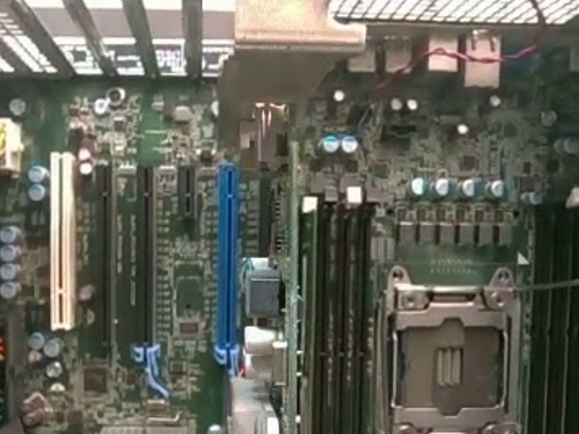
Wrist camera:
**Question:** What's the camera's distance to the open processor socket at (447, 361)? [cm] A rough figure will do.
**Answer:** approx. 34 cm

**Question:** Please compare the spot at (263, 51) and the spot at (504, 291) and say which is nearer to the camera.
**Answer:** the spot at (263, 51)

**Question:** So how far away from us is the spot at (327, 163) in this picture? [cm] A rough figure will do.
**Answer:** approx. 33 cm

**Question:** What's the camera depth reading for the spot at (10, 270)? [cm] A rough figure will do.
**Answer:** approx. 30 cm

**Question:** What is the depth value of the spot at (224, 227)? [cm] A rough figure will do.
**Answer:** approx. 32 cm

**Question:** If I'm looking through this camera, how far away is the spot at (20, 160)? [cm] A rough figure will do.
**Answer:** approx. 31 cm

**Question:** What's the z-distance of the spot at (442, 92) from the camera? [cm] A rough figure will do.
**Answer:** approx. 34 cm

